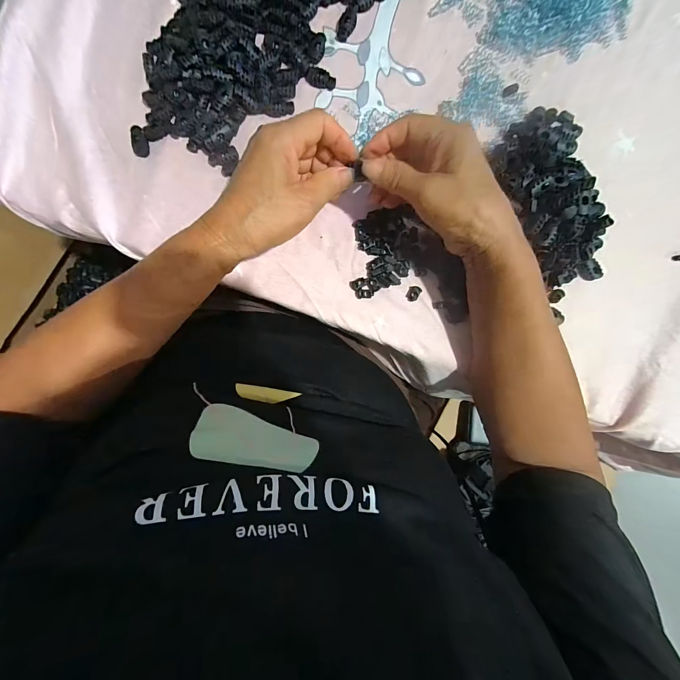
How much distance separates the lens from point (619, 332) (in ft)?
1.100

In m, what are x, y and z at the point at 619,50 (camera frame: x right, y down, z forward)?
(0.299, -0.309, 0.338)

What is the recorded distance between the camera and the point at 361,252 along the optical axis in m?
0.328

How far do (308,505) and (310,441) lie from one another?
0.043m

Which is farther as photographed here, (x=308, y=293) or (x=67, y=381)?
(x=308, y=293)

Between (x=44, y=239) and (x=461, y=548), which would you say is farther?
(x=44, y=239)

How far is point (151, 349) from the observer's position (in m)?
0.269

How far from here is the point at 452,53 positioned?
1.093ft

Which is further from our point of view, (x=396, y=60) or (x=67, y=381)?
(x=396, y=60)

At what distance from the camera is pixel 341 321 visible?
0.325 m

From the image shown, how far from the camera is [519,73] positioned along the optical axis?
335mm

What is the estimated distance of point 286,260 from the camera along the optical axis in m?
0.325

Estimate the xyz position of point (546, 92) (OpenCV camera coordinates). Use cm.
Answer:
(21.8, -26.2, 33.4)

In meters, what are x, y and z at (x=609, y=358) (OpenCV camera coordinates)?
(0.286, 0.019, 0.336)

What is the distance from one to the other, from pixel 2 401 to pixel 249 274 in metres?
0.206

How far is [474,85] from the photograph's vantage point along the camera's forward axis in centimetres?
33.0

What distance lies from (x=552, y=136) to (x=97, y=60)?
467mm

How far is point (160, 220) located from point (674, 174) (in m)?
0.529

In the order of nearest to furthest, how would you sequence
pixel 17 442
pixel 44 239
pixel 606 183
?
pixel 17 442, pixel 606 183, pixel 44 239

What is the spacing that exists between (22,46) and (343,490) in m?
0.488

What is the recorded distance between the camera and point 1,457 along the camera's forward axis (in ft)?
0.610

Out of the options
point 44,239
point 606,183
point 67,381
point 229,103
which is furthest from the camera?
point 44,239

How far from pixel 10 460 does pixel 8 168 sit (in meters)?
0.300
